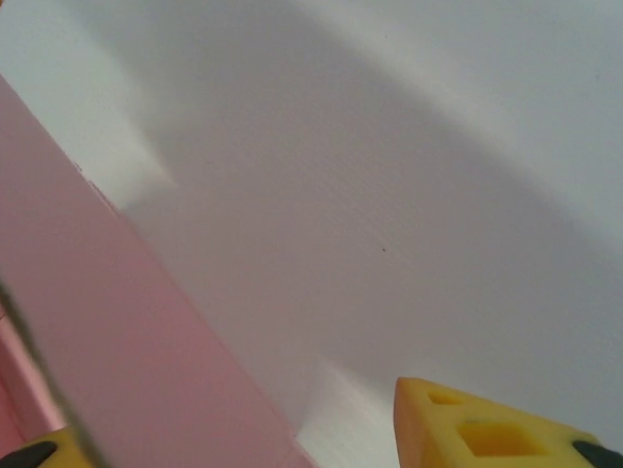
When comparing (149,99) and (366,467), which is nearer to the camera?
(366,467)

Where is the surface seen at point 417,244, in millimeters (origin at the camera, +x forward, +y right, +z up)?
(210, 54, -5)

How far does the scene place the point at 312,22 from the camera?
0.856 feet

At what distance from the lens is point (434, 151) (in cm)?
22.4

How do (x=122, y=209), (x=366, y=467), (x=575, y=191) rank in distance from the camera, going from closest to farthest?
(x=366, y=467)
(x=575, y=191)
(x=122, y=209)

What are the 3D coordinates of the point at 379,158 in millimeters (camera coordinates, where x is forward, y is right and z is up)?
(227, 37, 41)

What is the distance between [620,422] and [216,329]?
0.611ft

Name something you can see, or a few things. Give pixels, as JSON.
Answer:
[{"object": "card wall", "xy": [67, 300]}]

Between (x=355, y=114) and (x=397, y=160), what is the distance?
37 millimetres

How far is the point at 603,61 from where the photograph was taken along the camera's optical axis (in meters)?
0.229

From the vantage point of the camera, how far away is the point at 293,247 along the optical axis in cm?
21.7

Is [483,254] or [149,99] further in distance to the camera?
[149,99]

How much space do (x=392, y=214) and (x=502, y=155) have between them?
67 millimetres

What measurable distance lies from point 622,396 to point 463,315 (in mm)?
73

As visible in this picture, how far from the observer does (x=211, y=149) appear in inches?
9.50

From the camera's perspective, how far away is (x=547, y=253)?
0.659 ft

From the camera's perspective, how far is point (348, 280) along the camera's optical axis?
20.8cm

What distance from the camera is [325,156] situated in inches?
9.09
